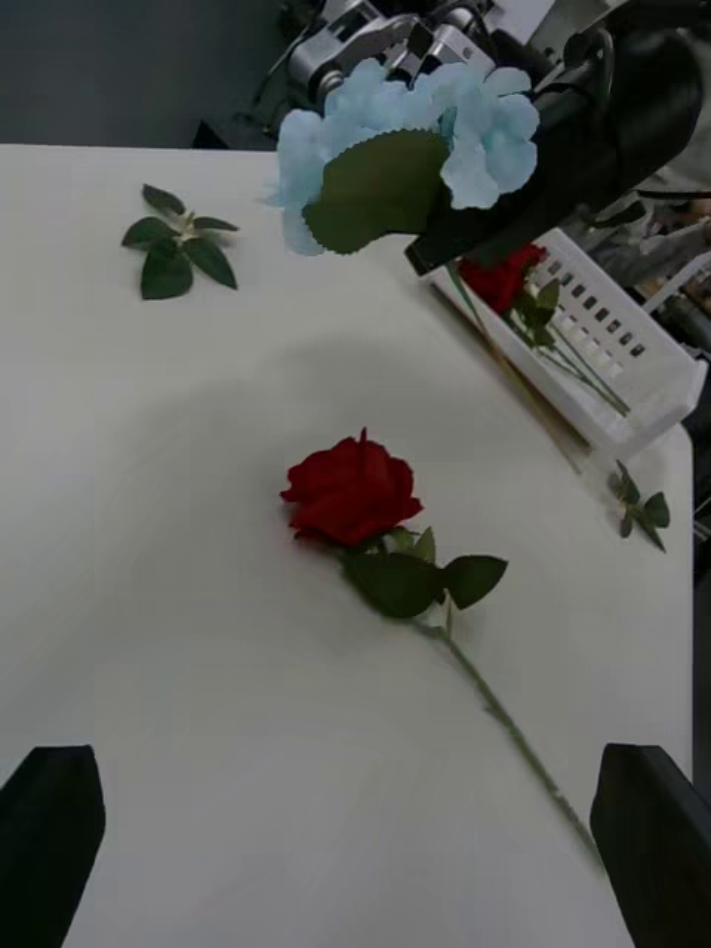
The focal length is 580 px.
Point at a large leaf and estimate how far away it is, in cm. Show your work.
Position in the image: (396, 584)
Edges: (354, 585), (440, 585)
Apparent span = 440 - 354 = 86 px
Actual span ≈ 5.5 cm
Distance = focal length · actual span / apparent span = 580 · 5.5 / 86 = 37.1 cm
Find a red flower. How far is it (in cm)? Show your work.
Position in the image: (351, 492)
Edges: (291, 521), (406, 464)
Apparent span = √((406 - 291)² + (521 - 464)²) = 128 px
Actual span ≈ 8.2 cm
Distance = focal length · actual span / apparent span = 580 · 8.2 / 128 = 37.2 cm
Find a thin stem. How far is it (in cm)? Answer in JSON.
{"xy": [470, 670], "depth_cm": 38.0}
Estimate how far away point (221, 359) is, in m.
0.435
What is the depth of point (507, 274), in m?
0.706
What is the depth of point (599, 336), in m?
0.869
